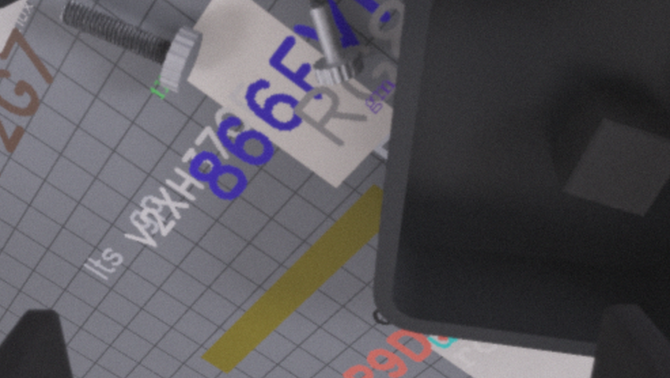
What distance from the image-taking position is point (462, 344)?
256 mm

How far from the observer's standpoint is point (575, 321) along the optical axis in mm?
199

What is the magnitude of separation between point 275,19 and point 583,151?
93 mm

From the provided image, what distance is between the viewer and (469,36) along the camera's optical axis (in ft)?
0.615

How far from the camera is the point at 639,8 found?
17.9 cm

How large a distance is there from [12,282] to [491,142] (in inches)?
7.67

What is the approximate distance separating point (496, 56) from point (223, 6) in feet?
0.262

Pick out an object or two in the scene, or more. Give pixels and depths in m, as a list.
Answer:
- tray (508, 120): 0.199 m
- bolt (324, 18): 0.185 m

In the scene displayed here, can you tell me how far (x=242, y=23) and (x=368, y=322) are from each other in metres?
0.121

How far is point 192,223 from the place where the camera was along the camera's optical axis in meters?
0.241

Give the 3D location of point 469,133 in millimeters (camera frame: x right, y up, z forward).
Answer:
(40, 16, 203)

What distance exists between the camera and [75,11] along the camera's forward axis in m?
0.190

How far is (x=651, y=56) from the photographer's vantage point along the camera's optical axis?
0.607ft

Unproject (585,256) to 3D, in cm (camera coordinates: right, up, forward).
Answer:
(8.0, -2.2, 22.1)

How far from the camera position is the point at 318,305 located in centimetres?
25.4
